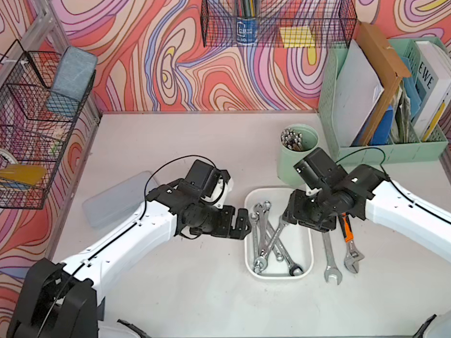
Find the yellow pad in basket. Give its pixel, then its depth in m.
(28, 174), 0.685 m
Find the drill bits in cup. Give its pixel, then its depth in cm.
(292, 140), 93.0 cm
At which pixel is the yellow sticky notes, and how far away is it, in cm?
(303, 35), 92.9 cm
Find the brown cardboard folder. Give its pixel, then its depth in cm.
(388, 65), 86.5 cm
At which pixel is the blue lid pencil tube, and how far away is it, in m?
(247, 6), 0.793 m
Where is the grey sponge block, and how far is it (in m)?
(75, 78), 0.826 m
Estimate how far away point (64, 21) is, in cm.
99.5
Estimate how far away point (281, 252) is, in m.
0.909
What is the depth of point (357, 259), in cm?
89.3
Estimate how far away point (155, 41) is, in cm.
105.9
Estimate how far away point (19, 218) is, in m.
0.864
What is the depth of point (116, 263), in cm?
47.1
